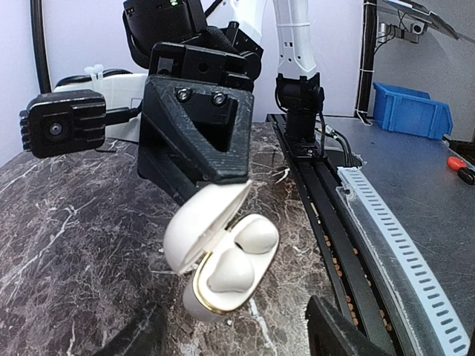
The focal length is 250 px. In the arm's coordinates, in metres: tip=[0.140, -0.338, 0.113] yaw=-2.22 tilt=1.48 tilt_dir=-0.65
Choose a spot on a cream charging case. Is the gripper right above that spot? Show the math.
Cream charging case: at (236, 254)
Going straight down, the gripper lands at: (237, 313)
Offset right in the picture ≈ 0.000 m
Offset up in the picture ≈ 0.012 m
Picture right, in the arm's axes = (cos(yaw), sin(yaw)) = (cos(-2.22), sin(-2.22)) = (-0.605, -0.797)
Picture up, in the arm's axes = (-sin(yaw), cos(yaw)) = (0.797, -0.605)
Move = offset right × picture right + offset up × picture up = 0.000 × (-0.605, -0.797) + 0.012 × (0.797, -0.605) = (0.010, -0.007) m
Goal = tip + move = (0.140, -0.338) + (0.010, -0.007) = (0.150, -0.345) m
Length of the move = √(0.010² + (-0.007)²) = 0.012 m
Lined up (within 0.02 m)? 0.012 < 0.02, so yes
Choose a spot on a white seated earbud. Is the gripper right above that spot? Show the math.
White seated earbud: at (233, 274)
Going straight down, the gripper lands at: (237, 313)
Offset right in the picture ≈ -0.002 m
Offset up in the picture ≈ 0.002 m
Picture right, in the arm's axes = (cos(yaw), sin(yaw)) = (cos(-2.22), sin(-2.22)) = (-0.605, -0.797)
Picture up, in the arm's axes = (-sin(yaw), cos(yaw)) = (0.797, -0.605)
Move = offset right × picture right + offset up × picture up = -0.002 × (-0.605, -0.797) + 0.002 × (0.797, -0.605) = (0.003, 0.000) m
Goal = tip + move = (0.140, -0.338) + (0.003, 0.000) = (0.143, -0.338) m
Length of the move = √(0.003² + 0.000²) = 0.003 m
Lined up (within 0.02 m)? 0.003 < 0.02, so yes
